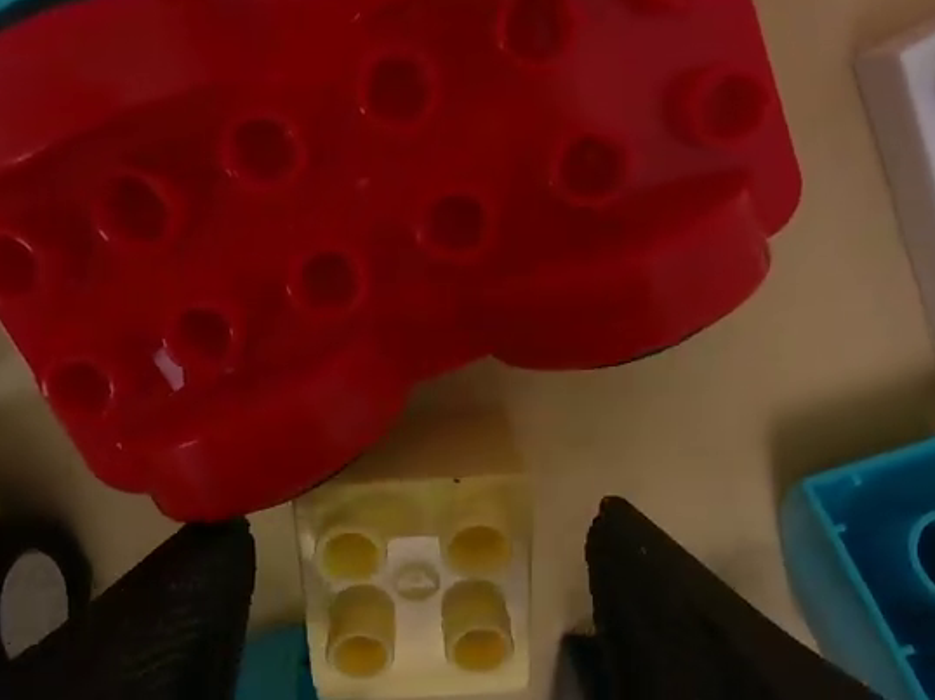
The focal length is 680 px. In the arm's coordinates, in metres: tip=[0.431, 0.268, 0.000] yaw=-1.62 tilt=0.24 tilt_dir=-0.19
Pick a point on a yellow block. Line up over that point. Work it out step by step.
Yellow block: at (412, 520)
Spot straight below the gripper: (418, 535)
Offset right in the image ≈ -0.001 m
Offset up in the image ≈ 0.005 m
Image right, in the arm's axes = (cos(yaw), sin(yaw)) = (cos(-1.62), sin(-1.62)) = (-0.049, -0.999)
Image up, in the arm's axes = (-sin(yaw), cos(yaw)) = (0.999, -0.049)
Move = offset right * image right + offset up * image up = -0.001 * (-0.049, -0.999) + 0.005 * (0.999, -0.049) = (0.005, 0.001) m
Target = tip + move = (0.431, 0.268) + (0.005, 0.001) = (0.436, 0.269) m
Distance to move = sqrt(0.005^2 + 0.001^2) = 0.005 m
Already lined up (within 0.02 m)? 0.005 < 0.02, so yes
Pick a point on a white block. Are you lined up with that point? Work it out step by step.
White block: at (921, 145)
Spot straight below the gripper: (418, 535)
Offset right in the image ≈ 0.070 m
Offset up in the image ≈ 0.054 m
Image right, in the arm's axes = (cos(yaw), sin(yaw)) = (cos(-1.62), sin(-1.62)) = (-0.049, -0.999)
Image up, in the arm's axes = (-sin(yaw), cos(yaw)) = (0.999, -0.049)
Move = offset right * image right + offset up * image up = 0.070 * (-0.049, -0.999) + 0.054 * (0.999, -0.049) = (0.051, -0.073) m
Target = tip + move = (0.431, 0.268) + (0.051, -0.073) = (0.482, 0.195) m
Distance to move = sqrt(0.051^2 + (-0.073)^2) = 0.089 m
Lined up (within 0.02 m)? 0.089 >= 0.02, so no
